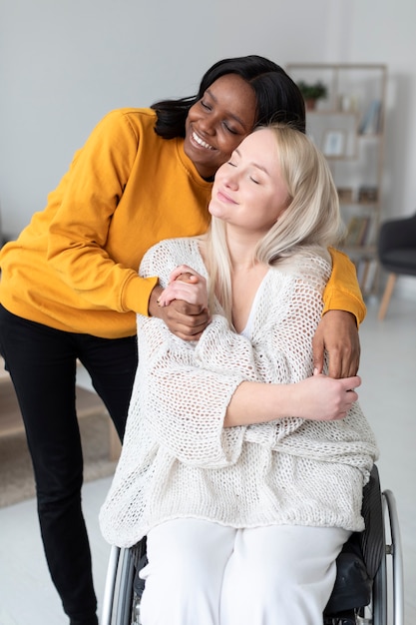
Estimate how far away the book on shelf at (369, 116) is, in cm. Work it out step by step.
Edge pixels: (373, 99), (369, 135)
Physical size ≈ 25.5 cm
Size in pixels = sqrt((373 - 369)^2 + (135 - 99)^2) = 36 px
Focal length ≈ 740 px
Distance from the camera = focal length * physical size / size in pixels = 740 * 25.5 / 36 = 524.2 cm
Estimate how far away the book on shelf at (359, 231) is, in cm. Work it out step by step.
Edge pixels: (360, 215), (354, 247)
Physical size ≈ 22.9 cm
Size in pixels = sqrt((360 - 354)^2 + (247 - 215)^2) = 33 px
Distance from the camera = focal length * physical size / size in pixels = 740 * 22.9 / 33 = 513.5 cm
